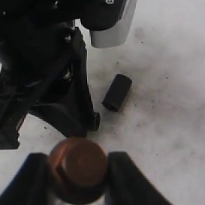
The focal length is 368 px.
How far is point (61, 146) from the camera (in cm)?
11.0
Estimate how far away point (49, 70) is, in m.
0.266
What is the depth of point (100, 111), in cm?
36.6
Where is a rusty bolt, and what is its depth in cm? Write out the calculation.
Location: (76, 164)
Opposite edges: (77, 137), (77, 204)
Size in the image = 204 - 137 = 67 px
Real size ~ 1.9 cm
Distance = focal length * real size / size in the image = 368 * 1.9 / 67 = 10.4 cm
